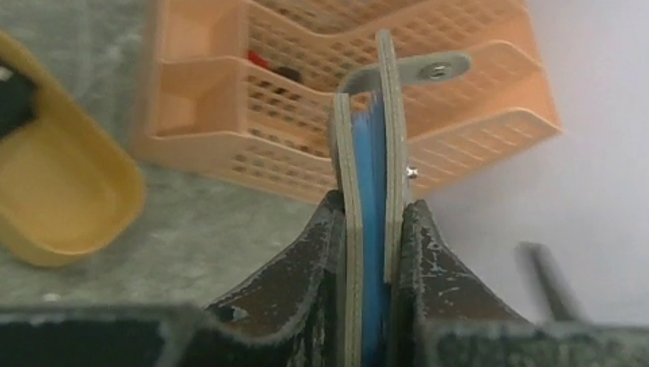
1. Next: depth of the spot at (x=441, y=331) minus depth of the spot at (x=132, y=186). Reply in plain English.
Depth difference is -18.6 inches.
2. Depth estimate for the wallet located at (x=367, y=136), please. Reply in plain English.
Roughly 5.1 inches from the viewpoint.
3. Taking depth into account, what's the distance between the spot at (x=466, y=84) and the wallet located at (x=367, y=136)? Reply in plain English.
~20.0 inches
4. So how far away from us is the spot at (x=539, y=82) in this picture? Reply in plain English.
Depth: 23.1 inches.
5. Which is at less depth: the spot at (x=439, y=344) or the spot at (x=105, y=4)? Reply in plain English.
The spot at (x=439, y=344) is nearer.
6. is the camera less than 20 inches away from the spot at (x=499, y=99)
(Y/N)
N
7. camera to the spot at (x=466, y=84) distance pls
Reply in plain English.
About 23.9 inches.
